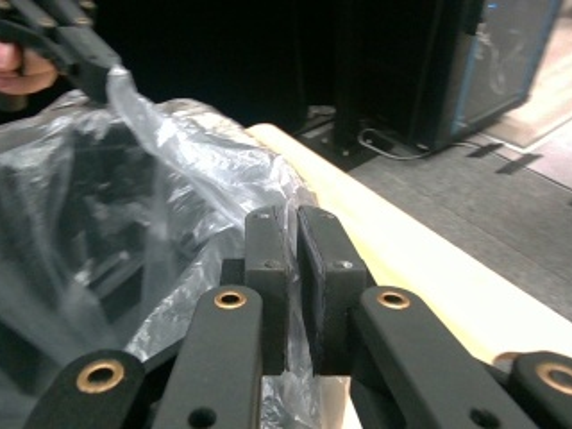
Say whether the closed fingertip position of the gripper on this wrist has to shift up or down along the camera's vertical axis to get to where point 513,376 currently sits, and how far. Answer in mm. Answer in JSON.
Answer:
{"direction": "down", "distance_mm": 18}

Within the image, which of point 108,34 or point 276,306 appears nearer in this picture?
point 276,306

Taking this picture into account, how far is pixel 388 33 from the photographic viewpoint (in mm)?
1419

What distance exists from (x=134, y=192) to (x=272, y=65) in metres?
1.33

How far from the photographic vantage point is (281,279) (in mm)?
78

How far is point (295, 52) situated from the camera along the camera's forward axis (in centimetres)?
148.1

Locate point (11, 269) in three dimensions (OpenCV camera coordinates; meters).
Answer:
(-0.167, 0.033, 0.223)

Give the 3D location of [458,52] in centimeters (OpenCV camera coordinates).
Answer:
(57.9, -54.6, 135.1)

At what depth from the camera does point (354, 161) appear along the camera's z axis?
1719mm

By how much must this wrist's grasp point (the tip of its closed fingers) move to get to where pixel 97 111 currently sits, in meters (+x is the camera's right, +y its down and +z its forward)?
(-0.108, -0.065, 0.100)

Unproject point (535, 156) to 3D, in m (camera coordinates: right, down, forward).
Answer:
(1.010, -0.236, 1.652)

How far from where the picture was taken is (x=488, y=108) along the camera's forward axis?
1.72 meters

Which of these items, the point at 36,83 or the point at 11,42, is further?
the point at 36,83

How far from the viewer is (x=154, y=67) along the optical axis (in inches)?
47.03

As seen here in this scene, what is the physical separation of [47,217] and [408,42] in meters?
1.43

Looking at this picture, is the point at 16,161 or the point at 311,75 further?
the point at 311,75

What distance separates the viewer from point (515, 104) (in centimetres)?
180.3

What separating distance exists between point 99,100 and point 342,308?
18.8 cm

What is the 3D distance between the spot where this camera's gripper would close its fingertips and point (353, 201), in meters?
0.45

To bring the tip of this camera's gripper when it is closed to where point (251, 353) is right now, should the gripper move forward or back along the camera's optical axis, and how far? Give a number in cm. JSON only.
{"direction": "back", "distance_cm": 5.5}

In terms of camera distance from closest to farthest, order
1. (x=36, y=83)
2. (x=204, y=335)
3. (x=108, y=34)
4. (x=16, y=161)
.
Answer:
(x=204, y=335), (x=16, y=161), (x=36, y=83), (x=108, y=34)

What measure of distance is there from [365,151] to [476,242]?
24.93 inches

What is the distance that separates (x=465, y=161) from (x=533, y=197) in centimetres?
28.6

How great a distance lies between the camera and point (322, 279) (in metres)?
0.08

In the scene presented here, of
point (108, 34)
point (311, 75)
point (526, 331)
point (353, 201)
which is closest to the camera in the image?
point (526, 331)

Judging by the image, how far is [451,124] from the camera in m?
1.59

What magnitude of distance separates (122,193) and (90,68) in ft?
0.24
